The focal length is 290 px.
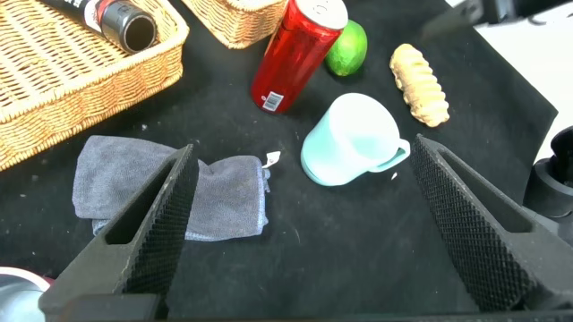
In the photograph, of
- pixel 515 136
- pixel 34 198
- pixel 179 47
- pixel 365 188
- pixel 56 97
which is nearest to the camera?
pixel 56 97

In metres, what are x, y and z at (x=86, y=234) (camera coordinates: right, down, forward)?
(-0.168, 0.065, 0.248)

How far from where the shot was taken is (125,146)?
0.250 metres

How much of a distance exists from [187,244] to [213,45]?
253 millimetres

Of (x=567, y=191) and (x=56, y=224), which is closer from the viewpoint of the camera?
(x=56, y=224)

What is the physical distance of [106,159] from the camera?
0.780ft

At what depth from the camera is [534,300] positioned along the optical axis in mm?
65

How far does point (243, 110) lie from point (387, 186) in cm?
21.1

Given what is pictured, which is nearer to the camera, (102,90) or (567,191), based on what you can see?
(102,90)

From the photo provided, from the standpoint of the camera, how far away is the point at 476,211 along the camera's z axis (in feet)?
0.267

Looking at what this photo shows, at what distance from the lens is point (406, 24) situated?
0.556m

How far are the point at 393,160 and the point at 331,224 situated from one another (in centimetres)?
9.9

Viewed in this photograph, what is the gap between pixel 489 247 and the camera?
3.03 inches

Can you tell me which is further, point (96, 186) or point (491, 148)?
point (491, 148)

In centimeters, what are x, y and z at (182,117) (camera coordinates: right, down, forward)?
(-10.9, -4.7, 32.0)

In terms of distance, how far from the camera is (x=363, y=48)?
407 mm

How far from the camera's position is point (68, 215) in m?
0.248

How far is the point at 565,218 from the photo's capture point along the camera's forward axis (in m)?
0.471

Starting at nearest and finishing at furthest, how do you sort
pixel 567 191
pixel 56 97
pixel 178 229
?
1. pixel 178 229
2. pixel 56 97
3. pixel 567 191

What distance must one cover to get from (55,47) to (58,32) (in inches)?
0.82

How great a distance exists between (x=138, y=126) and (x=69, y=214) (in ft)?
0.336

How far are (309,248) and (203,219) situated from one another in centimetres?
12.1

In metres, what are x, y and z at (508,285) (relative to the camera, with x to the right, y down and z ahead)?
(0.056, 0.031, 0.071)
